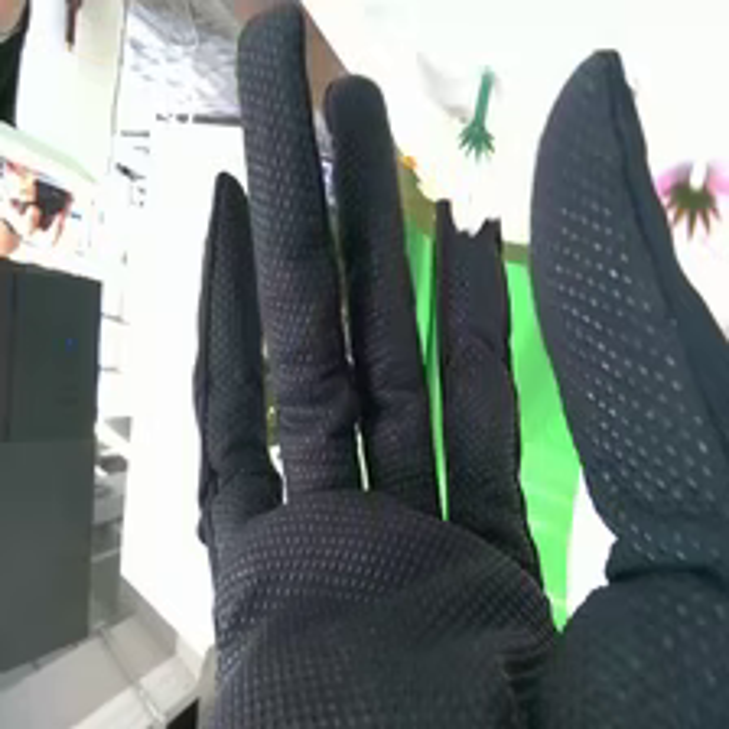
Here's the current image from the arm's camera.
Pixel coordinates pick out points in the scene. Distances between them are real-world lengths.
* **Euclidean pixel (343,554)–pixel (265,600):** 0.018 m
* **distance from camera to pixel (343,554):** 0.077 m
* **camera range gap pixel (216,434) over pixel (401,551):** 0.025 m
